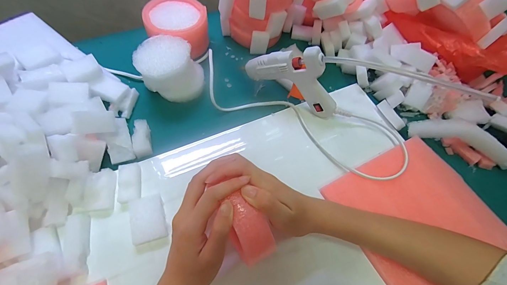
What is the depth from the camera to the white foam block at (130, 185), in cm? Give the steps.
Edges: (129, 163), (128, 202)
Real size across the view ≈ 4.8 cm
Size in the image = √((129 − 128)² + (202 − 163)²) = 39 px
Focal length ≈ 260 px
Distance from the camera = focal length × real size ÷ size in the image = 260 × 4.8 ÷ 39 = 32.0 cm
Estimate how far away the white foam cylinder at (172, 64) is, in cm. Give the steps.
Edges: (135, 68), (202, 68)
Real size across the view ≈ 10.2 cm
Size in the image = 202 − 135 = 67 px
Distance from the camera = focal length × real size ÷ size in the image = 260 × 10.2 ÷ 67 = 39.6 cm
